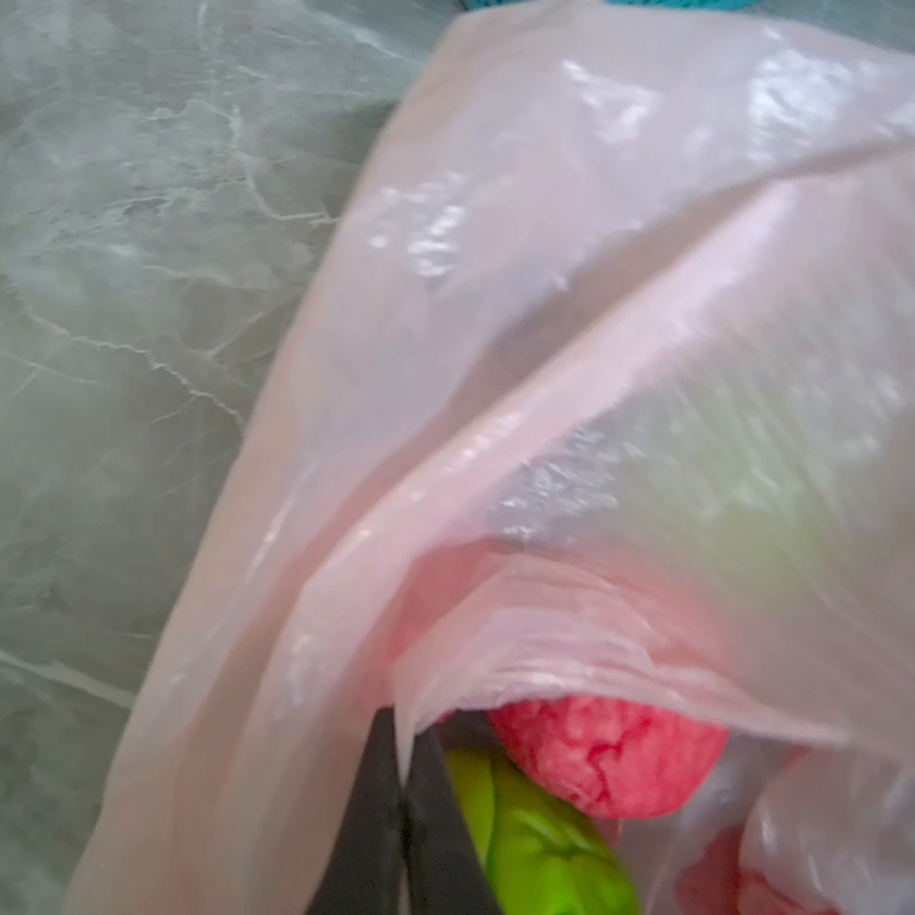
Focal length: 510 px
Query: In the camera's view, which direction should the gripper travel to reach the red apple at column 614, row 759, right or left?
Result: right
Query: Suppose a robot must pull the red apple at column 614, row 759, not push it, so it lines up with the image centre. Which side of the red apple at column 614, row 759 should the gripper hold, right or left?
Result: left
